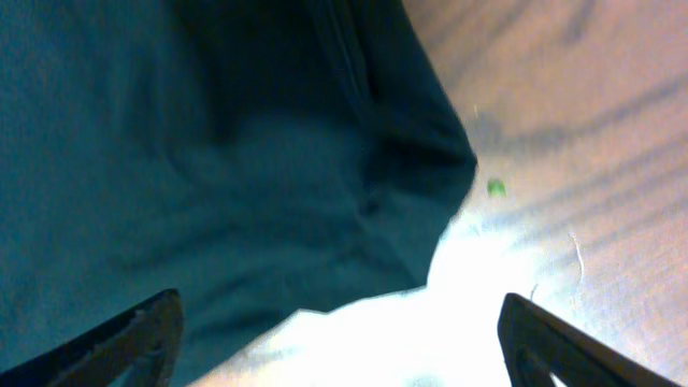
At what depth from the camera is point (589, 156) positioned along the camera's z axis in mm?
152

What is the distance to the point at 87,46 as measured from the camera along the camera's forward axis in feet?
0.52

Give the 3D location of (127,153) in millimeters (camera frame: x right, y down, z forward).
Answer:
(-103, -19, 168)

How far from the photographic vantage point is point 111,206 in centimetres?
17.4

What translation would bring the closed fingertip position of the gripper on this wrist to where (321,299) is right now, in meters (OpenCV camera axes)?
(-0.009, 0.019, 0.081)

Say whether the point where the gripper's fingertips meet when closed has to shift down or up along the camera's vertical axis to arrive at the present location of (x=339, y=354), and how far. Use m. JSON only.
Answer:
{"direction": "down", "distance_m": 0.052}

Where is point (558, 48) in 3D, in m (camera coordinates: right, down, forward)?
(0.090, -0.059, 0.143)

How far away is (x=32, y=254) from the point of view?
0.18 meters

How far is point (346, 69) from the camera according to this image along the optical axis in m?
0.15

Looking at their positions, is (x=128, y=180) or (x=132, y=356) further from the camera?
(x=128, y=180)

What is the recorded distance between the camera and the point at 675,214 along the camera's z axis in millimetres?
155

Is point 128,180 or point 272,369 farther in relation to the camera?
point 272,369

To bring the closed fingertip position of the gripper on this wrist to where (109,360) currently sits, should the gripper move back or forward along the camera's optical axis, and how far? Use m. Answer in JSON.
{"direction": "back", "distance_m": 0.028}

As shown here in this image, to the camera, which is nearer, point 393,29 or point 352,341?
point 393,29

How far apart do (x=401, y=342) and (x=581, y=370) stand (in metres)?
0.13

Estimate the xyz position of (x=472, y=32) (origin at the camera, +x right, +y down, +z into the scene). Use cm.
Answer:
(5.5, -6.6, 14.5)

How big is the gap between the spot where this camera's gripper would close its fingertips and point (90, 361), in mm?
56

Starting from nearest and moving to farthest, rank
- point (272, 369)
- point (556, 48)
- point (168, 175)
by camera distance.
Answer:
point (556, 48), point (168, 175), point (272, 369)

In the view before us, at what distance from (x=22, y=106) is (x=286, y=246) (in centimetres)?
14.4

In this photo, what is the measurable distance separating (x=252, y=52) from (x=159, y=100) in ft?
0.16

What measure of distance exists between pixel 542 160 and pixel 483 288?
6.6 cm

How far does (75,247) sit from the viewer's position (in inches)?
7.13

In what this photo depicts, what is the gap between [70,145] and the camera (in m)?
0.17

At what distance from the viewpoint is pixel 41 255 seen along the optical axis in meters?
0.18

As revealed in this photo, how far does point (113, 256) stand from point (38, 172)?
5.5cm

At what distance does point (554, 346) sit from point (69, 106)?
0.689 feet

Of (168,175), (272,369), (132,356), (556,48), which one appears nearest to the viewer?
(132,356)
